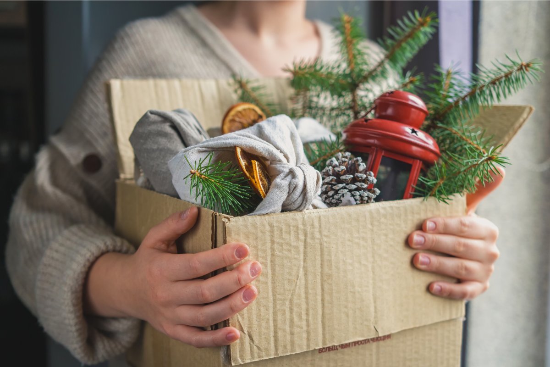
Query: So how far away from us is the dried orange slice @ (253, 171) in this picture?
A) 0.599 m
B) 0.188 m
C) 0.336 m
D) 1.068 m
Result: A)
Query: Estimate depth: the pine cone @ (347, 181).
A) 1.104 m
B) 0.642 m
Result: B)
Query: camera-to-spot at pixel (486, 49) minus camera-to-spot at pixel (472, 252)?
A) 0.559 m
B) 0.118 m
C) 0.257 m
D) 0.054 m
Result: C)
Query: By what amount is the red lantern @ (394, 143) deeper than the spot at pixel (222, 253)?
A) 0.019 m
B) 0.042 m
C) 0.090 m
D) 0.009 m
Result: C)
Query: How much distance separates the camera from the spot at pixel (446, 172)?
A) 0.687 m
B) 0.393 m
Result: A)
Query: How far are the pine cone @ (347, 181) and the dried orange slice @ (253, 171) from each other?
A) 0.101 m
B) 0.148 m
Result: A)
